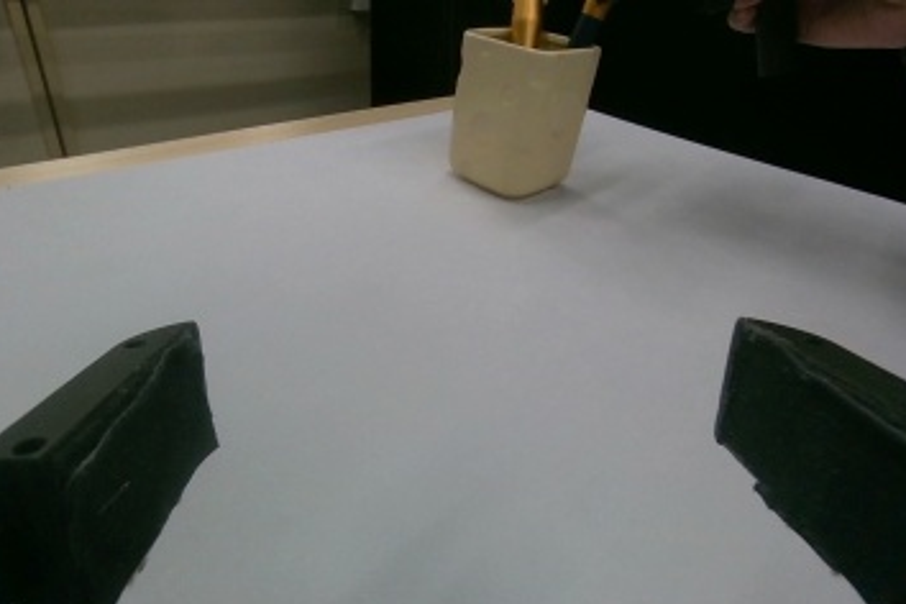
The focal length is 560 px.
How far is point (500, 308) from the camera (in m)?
0.309
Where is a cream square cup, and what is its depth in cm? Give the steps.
Pixel: (520, 85)
Edge pixels: (508, 196), (531, 50)
Apparent span = sqrt((531 - 508)^2 + (196 - 50)^2) = 148 px
True span: about 10.3 cm
Depth = focal length * true span / apparent span = 560 * 10.3 / 148 = 39.0 cm
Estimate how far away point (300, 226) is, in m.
0.367
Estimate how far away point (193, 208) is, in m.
0.375
